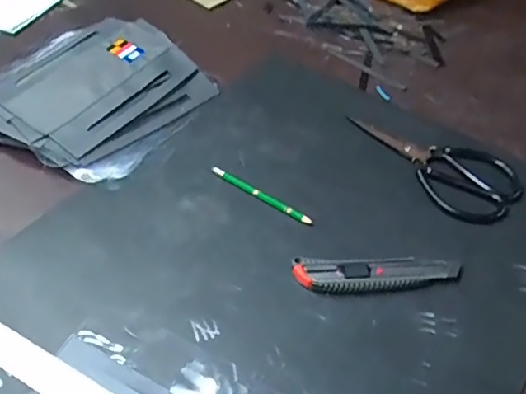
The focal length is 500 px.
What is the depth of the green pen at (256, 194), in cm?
56.9
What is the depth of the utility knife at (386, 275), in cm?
49.2
